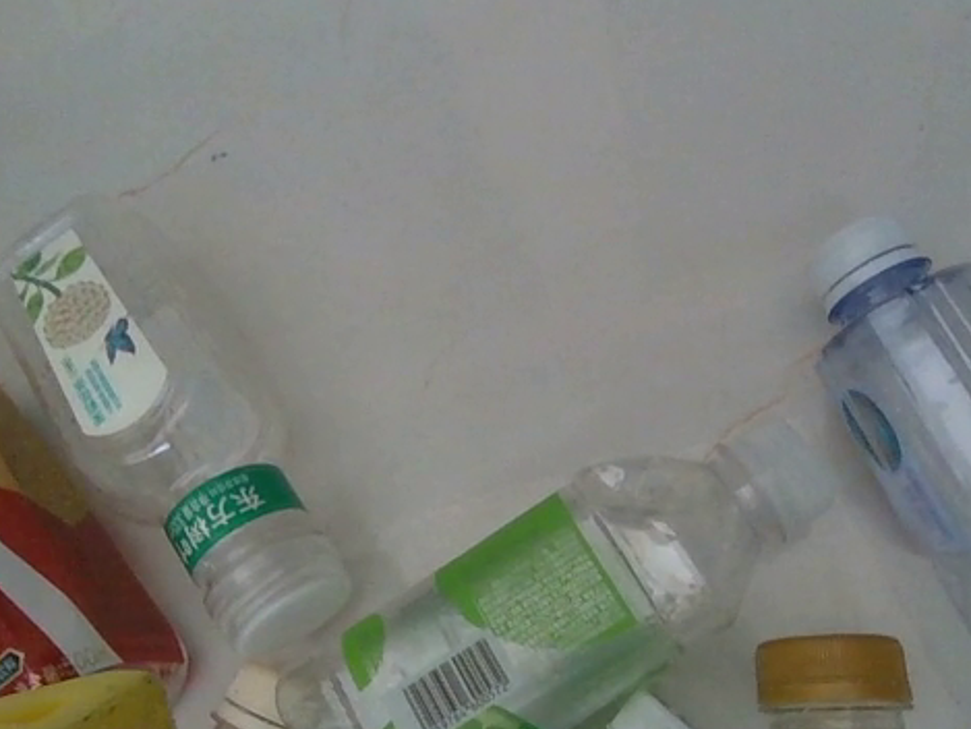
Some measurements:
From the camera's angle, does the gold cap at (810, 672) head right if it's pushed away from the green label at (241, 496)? yes
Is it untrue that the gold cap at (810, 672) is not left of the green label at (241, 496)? no
